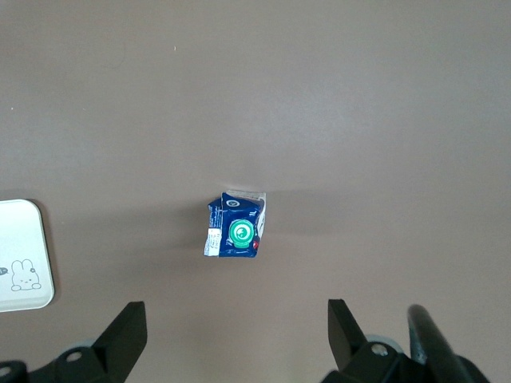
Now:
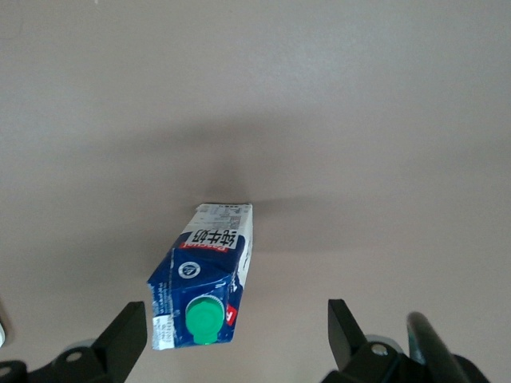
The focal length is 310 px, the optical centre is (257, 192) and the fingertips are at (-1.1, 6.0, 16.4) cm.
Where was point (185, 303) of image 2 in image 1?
[230, 222]
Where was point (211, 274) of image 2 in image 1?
[247, 207]
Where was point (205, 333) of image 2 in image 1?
[242, 240]
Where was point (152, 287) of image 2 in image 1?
[211, 207]
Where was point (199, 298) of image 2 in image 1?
[238, 220]
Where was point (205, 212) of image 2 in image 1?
[233, 192]
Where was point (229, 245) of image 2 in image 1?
[255, 199]
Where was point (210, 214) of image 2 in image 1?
[237, 192]
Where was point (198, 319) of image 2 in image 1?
[238, 231]
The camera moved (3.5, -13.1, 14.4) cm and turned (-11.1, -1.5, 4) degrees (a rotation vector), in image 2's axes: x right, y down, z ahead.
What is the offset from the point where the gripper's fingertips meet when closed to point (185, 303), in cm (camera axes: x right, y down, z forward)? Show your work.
Match in image 1: (230, 222)
Lens distortion: small
With the camera's turn undone = (230, 222) rotated by (11.1, 1.5, -4) degrees = (238, 163)
Shift in y = 163 − 303 = -140 px
Pixels from centre = 163 − 192 = -29 px
Depth = (focal length × move down − pixels from centre × move ahead) ÷ shift = (310 × (-13.1) − (-29) × 14.4) ÷ (-140) = (-4061 − (-417.6)) ÷ (-140) = -3643.4 ÷ (-140) = 26.0 cm
Right of the camera = (x − centre x) × depth ÷ focal length = (185 − 257) × 26.0 ÷ 310 = -6.0 cm
Down from the camera = (y − centre y) × depth ÷ focal length = (303 − 192) × 26.0 ÷ 310 = 9.3 cm
From the fingertips = (right, down, depth) − fingertips = (-6.0, 9.3, 26.0) − (-1.1, 6.0, 16.4) = (-4.9, 3.3, 9.6) cm
Between the fingers? no
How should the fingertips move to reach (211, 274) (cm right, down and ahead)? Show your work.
Match in image 1: (247, 207)
Lens distortion: small
With the camera's turn undone = (247, 207) rotated by (11.1, 1.5, -4) degrees = (254, 147)
Shift in y = 147 − 274 = -127 px
Pixels from centre = 147 − 192 = -45 px
Depth = (focal length × move down − pixels from centre × move ahead) ÷ shift = (310 × (-13.1) − (-45) × 14.4) ÷ (-127) = (-4061 − (-648)) ÷ (-127) = -3413 ÷ (-127) = 26.9 cm
Right of the camera = (x − centre x) × depth ÷ focal length = (211 − 257) × 26.9 ÷ 310 = -4.0 cm
Down from the camera = (y − centre y) × depth ÷ focal length = (274 − 192) × 26.9 ÷ 310 = 7.1 cm
From the fingertips = (right, down, depth) − fingertips = (-4.0, 7.1, 26.9) − (-1.1, 6.0, 16.4) = (-2.9, 1.1, 10.5) cm
Between the fingers? no
